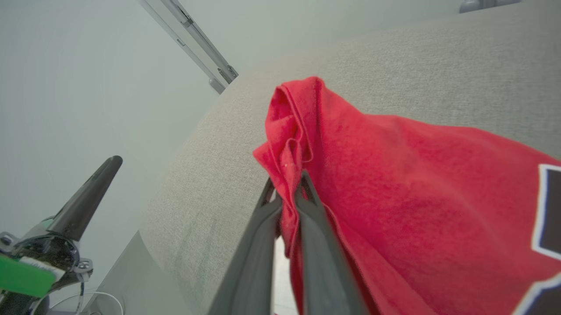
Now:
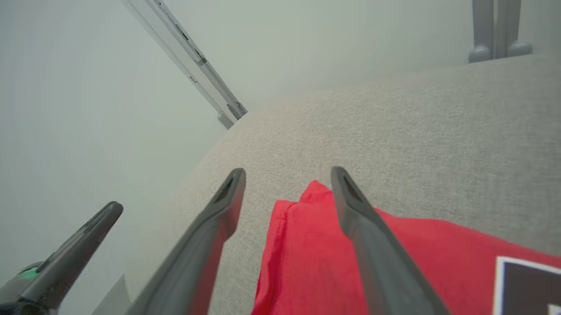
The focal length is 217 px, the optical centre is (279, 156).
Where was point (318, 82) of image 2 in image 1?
[310, 41]
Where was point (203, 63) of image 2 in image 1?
[190, 24]
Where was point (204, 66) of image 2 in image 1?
[191, 27]
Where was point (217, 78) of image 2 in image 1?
[205, 40]
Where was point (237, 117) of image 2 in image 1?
[229, 81]
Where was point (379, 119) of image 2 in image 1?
[365, 70]
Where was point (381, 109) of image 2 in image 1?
[367, 61]
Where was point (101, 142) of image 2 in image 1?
[95, 112]
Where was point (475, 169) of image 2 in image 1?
[442, 107]
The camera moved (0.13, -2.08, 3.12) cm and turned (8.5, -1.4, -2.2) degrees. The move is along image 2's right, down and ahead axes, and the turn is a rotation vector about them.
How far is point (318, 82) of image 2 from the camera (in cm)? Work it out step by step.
Same point in image 1: (310, 41)
Lens distortion: small
With the camera's turn undone = (310, 41) rotated by (-8.5, 1.4, 2.2) degrees = (317, 80)
Parallax in y = 80 − 82 = -2 px, too small to triangulate
Depth ≈ 78.8 cm
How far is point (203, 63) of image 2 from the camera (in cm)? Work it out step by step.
Same point in image 1: (190, 24)
Lens distortion: small
With the camera's turn undone = (190, 24) rotated by (-8.5, 1.4, 2.2) degrees = (207, 63)
Parallax in x = 207 − 203 = 4 px, too small to triangulate
Depth ≈ 102.7 cm
